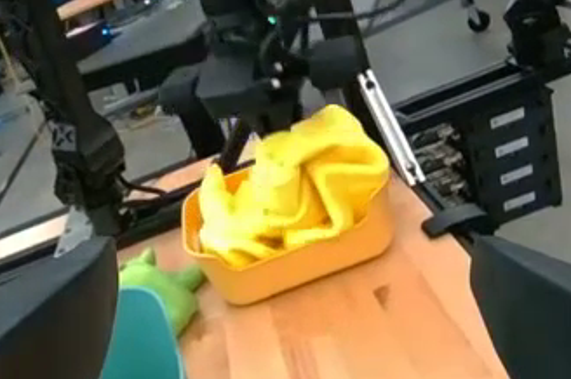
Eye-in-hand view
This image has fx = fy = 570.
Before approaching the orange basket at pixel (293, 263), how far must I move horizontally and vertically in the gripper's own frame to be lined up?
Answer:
Right 0.033 m, down 0.206 m.
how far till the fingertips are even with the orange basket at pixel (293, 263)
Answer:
0.375 m.
